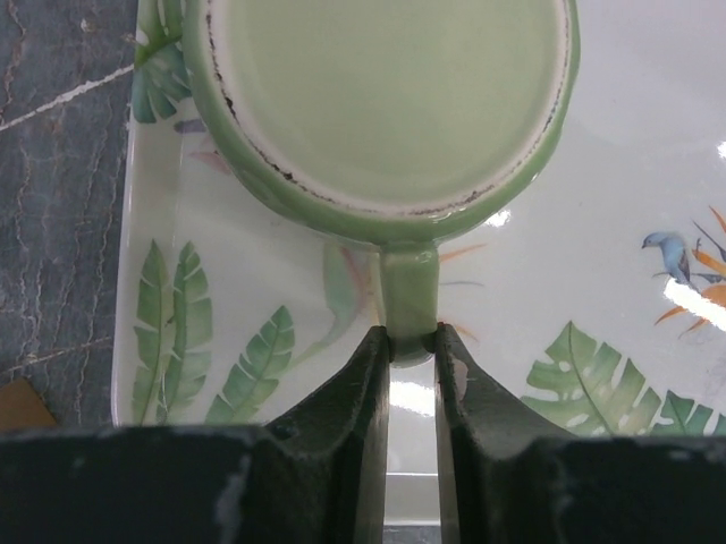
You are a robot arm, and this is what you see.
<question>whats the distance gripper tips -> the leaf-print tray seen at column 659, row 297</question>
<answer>It measures 0.122 metres.</answer>
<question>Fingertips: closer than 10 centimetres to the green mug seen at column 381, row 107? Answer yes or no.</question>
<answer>yes</answer>
